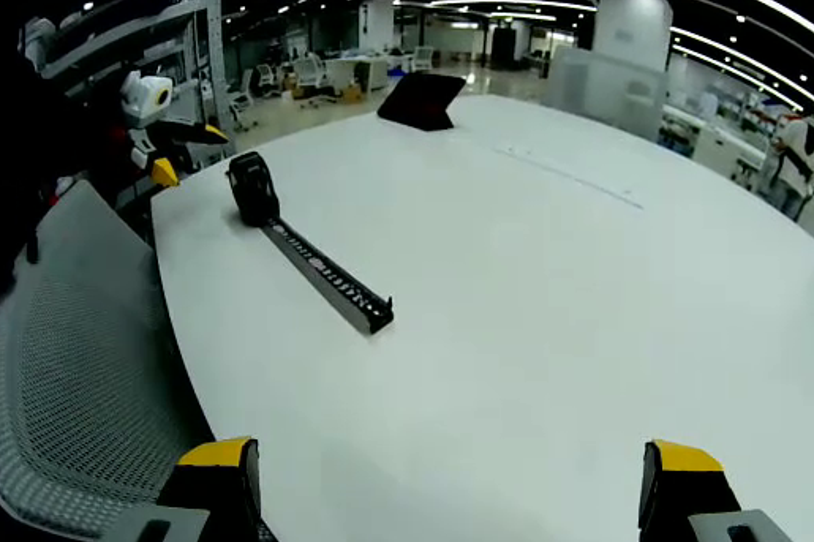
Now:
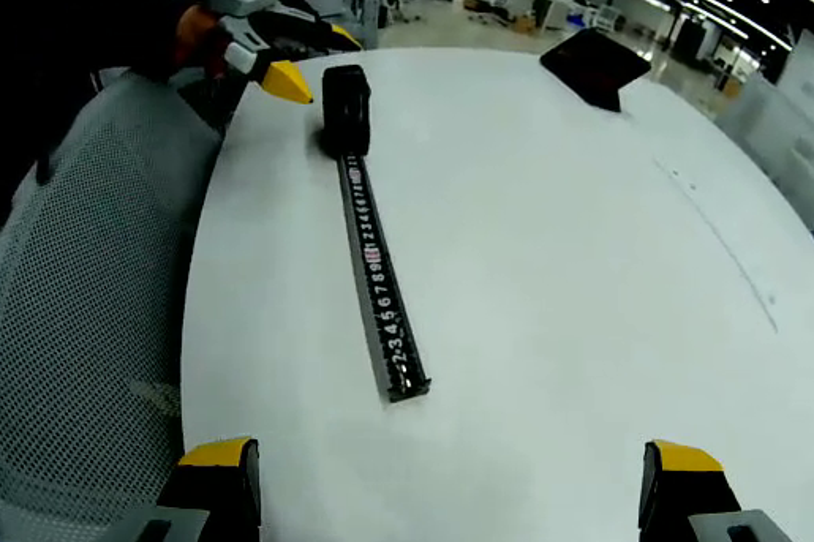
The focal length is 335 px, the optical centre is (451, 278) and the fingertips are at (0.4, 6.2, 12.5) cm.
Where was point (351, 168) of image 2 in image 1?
[274, 225]
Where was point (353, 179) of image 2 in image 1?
[278, 231]
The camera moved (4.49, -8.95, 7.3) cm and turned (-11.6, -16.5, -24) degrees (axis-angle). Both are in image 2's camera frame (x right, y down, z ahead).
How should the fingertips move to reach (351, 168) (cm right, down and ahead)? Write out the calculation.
Same point in image 1: (274, 225)
Lens distortion: too large to triangulate
Depth ≈ 28.4 cm
Right of the camera ≈ -9.1 cm
Down from the camera ≈ -10.0 cm
Offset = (right, down, depth) − fingertips = (-9.1, -10.0, 28.4) − (0.4, 6.2, 12.5) = (-9.5, -16.2, 15.9) cm
Between the fingers? no
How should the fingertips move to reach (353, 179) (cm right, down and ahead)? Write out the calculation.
Same point in image 1: (278, 231)
Lens distortion: too large to triangulate
Depth ≈ 27.5 cm
Right of the camera ≈ -8.6 cm
Down from the camera ≈ -8.7 cm
Offset = (right, down, depth) − fingertips = (-8.6, -8.7, 27.5) − (0.4, 6.2, 12.5) = (-9.0, -14.9, 15.0) cm
Between the fingers? no
